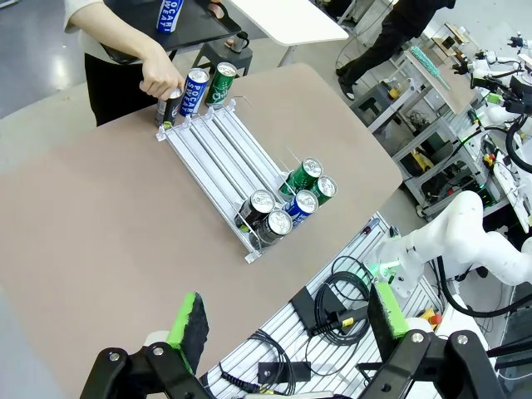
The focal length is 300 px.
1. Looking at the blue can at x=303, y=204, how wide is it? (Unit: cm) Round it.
I'd estimate 5 centimetres.
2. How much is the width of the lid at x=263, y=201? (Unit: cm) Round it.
Looks like 5 centimetres.
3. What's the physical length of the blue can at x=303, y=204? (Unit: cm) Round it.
It measures roughly 7 centimetres.
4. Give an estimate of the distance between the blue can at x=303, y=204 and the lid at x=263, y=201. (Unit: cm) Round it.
Approximately 8 centimetres.
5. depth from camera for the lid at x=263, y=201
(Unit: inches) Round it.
It's 23 inches away.
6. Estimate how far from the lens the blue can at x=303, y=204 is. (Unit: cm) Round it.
It's about 60 centimetres away.
